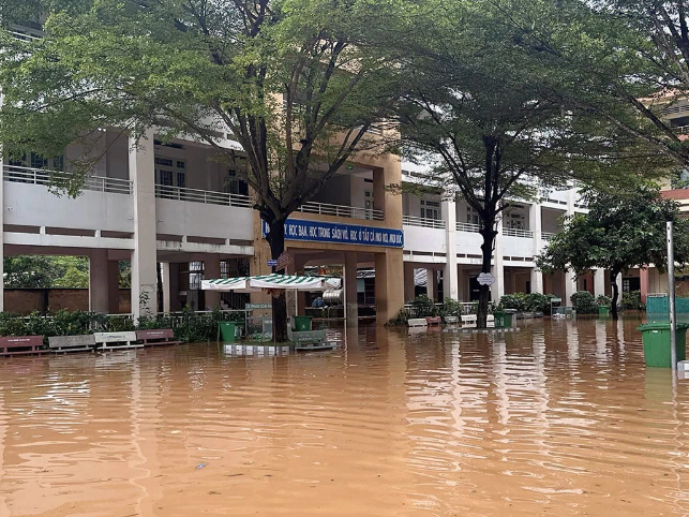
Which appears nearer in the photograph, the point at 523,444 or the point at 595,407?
the point at 523,444

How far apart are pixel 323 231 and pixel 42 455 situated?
22.4m

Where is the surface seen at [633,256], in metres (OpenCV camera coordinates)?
(12.79, -0.07, 32.47)

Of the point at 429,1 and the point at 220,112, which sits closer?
the point at 429,1

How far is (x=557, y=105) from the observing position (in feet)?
53.3

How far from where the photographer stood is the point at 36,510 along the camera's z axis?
17.9 ft

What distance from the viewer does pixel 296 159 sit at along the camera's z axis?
66.2ft

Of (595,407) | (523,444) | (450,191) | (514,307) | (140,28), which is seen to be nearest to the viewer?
(523,444)

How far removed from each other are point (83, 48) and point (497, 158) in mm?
13534

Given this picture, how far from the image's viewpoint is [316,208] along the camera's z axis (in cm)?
3185

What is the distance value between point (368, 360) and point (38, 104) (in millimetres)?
10178

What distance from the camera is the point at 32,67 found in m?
16.0

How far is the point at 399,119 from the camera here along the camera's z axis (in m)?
22.8

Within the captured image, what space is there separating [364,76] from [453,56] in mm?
3449

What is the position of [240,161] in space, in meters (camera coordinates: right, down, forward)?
(-3.30, -3.10, 24.24)

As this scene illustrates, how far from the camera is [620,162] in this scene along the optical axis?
2419 centimetres

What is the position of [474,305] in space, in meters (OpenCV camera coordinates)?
(6.63, 2.38, 38.04)

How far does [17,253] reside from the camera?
24.4 m

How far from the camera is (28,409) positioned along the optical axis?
10.4 m

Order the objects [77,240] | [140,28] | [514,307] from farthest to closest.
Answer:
1. [514,307]
2. [77,240]
3. [140,28]

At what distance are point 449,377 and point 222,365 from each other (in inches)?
217

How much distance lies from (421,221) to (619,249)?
938 centimetres

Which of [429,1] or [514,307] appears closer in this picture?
[429,1]
